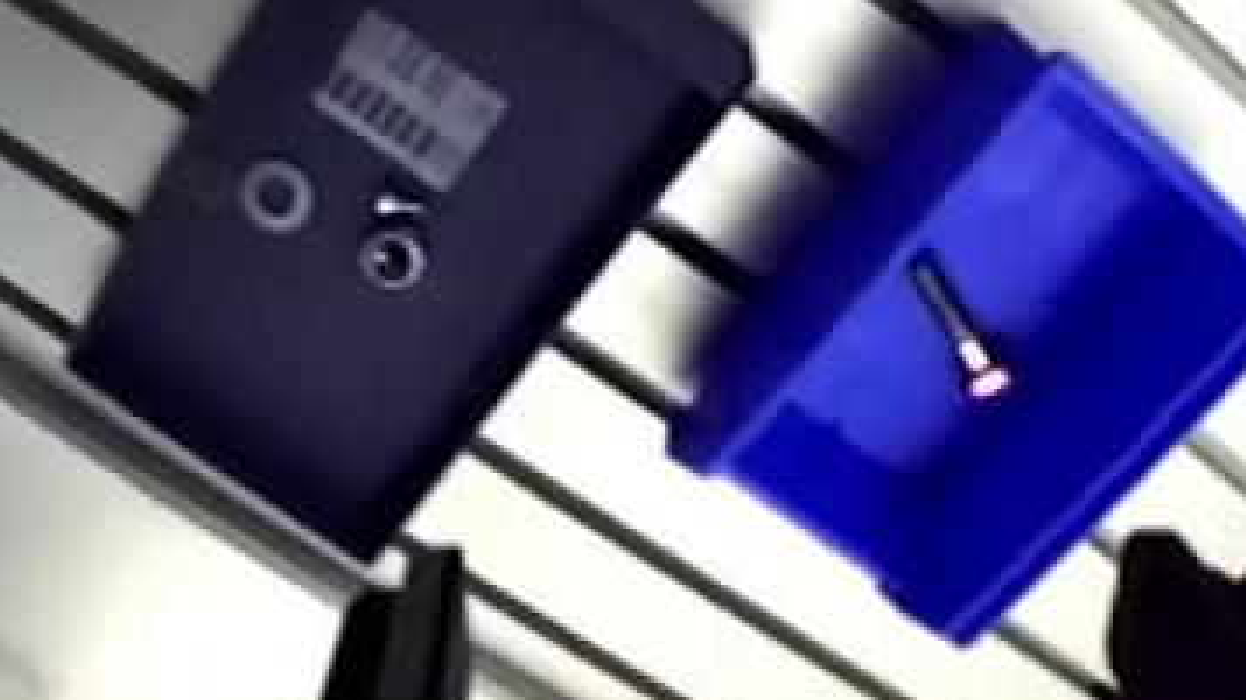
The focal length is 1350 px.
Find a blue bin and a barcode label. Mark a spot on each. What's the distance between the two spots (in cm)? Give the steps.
Blue bin: pixel (1128, 292), depth ≈ 39.6 cm
Barcode label: pixel (400, 92), depth ≈ 39.5 cm
Offset across the image ≈ 23.5 cm
Depth offset = 39.6 − 39.5 = 0.1 cm
Distance = √(offset across the image² + depth offset²) = √(23.5² + 0.1²) = 23.5 cm
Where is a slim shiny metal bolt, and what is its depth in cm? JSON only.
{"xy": [971, 348], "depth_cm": 40.7}
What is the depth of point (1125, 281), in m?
0.40
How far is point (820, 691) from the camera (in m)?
0.49
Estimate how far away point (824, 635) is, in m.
0.48
